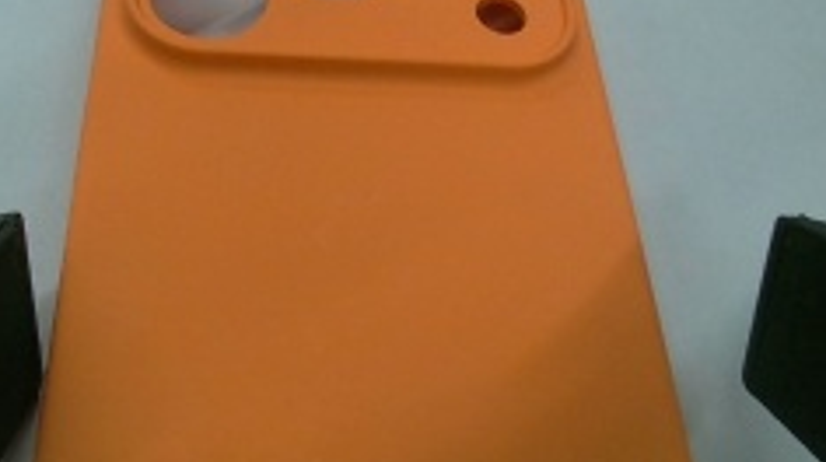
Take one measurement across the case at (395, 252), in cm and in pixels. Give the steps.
True size ≈ 7.4 cm
Opposite edges: (68, 252), (642, 252)
Size in the image = 642 - 68 = 574 px
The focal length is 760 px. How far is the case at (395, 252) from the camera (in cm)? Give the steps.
Distance from the camera = focal length * true size / size in the image = 760 * 7.4 / 574 = 9.8 cm
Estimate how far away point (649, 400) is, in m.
0.091
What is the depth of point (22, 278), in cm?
8.8
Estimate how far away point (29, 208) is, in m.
0.108
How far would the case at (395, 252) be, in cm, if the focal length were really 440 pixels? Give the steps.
Distance from the camera = focal length * true size / size in the image = 440 * 7.4 / 574 = 5.7 cm
